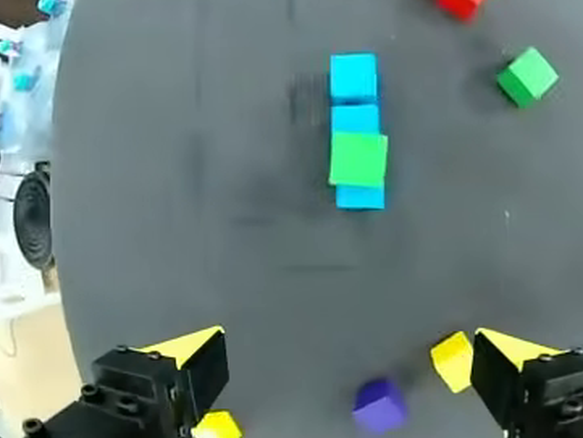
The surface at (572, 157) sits 197 millimeters from the camera.
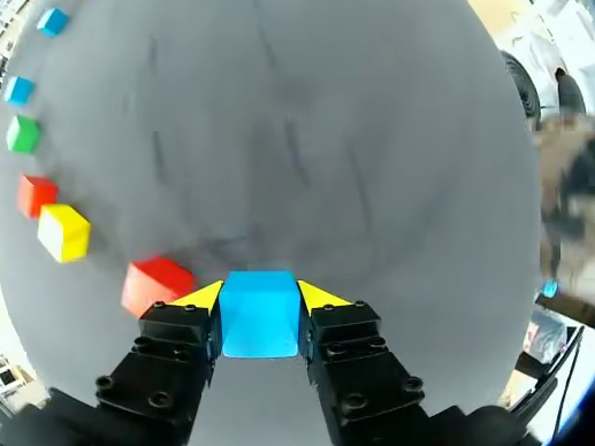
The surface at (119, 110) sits 127 millimeters from the camera.
